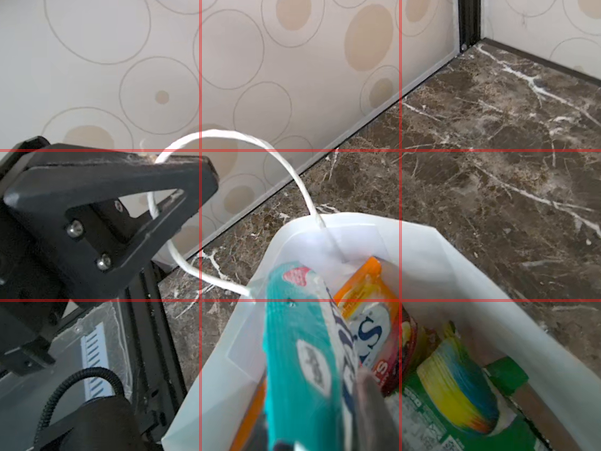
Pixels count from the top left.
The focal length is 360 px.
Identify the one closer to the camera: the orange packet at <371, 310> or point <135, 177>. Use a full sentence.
For the orange packet at <371, 310> versus point <135, 177>, closer to the camera is point <135, 177>.
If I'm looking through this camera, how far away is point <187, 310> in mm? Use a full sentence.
From where the picture was taken, point <187, 310> is about 559 millimetres away.
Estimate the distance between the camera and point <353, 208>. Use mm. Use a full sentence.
The distance from the camera to point <353, 208> comes out to 541 millimetres.
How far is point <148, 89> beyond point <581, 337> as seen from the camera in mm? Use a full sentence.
Subtracting the depth of point <581, 337> from that of point <148, 89> gives 131 millimetres.
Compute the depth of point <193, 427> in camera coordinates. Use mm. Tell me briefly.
Looking through the camera, point <193, 427> is about 198 millimetres away.
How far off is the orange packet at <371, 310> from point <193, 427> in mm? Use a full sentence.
The segment joining point <193, 427> and the orange packet at <371, 310> has a length of 113 millimetres.
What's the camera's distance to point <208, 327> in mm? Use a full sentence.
In this image, the depth of point <208, 327> is roughly 530 millimetres.
